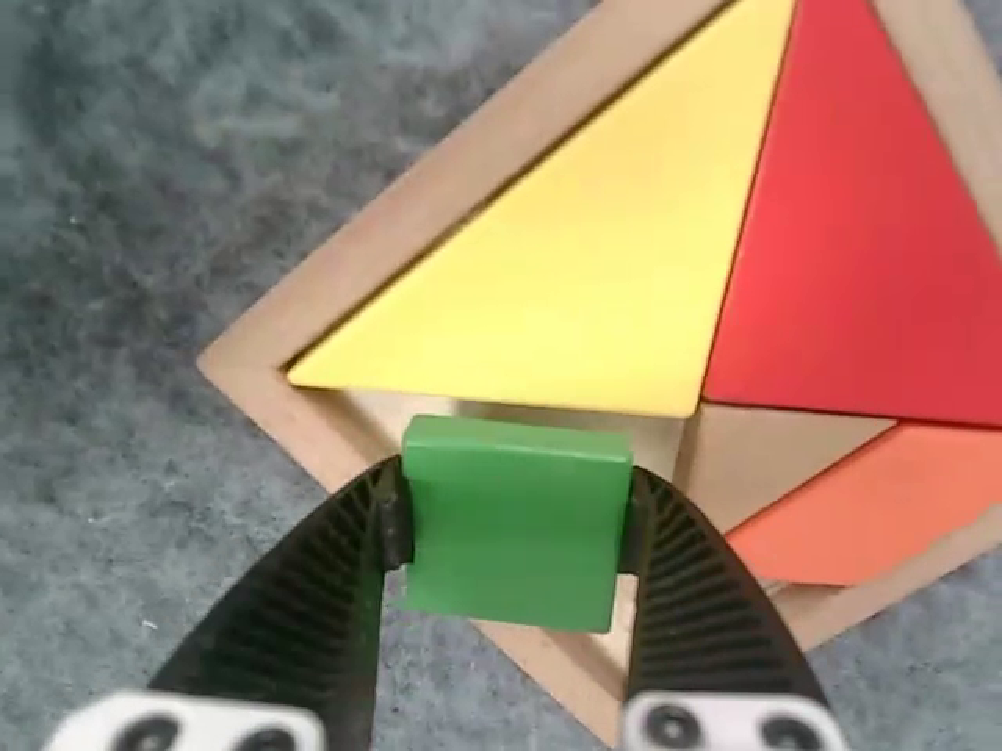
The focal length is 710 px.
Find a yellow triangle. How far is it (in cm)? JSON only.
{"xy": [603, 280], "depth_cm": 11.6}
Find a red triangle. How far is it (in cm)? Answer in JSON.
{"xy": [854, 235], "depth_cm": 11.4}
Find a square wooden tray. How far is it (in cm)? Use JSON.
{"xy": [271, 337], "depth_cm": 12.0}
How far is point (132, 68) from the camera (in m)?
0.111
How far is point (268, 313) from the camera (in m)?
0.118
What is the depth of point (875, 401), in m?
0.127
